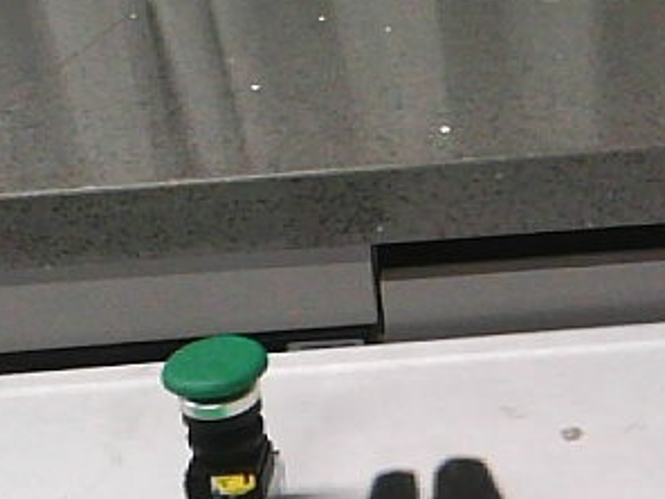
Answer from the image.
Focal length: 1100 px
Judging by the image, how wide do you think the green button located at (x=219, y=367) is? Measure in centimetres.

roughly 3.7cm

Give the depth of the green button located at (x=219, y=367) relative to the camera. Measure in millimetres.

roughly 397mm

